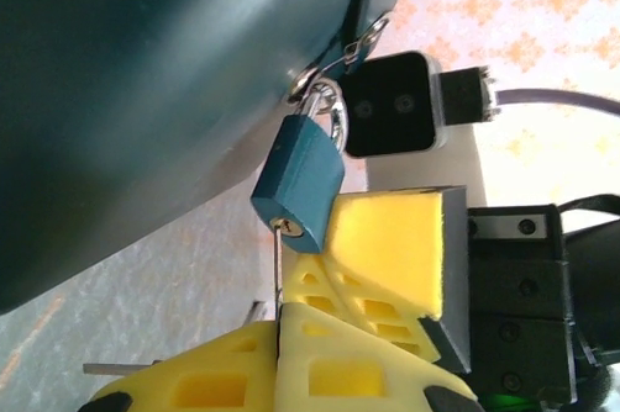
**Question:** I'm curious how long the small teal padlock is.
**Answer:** Approx. 40 mm

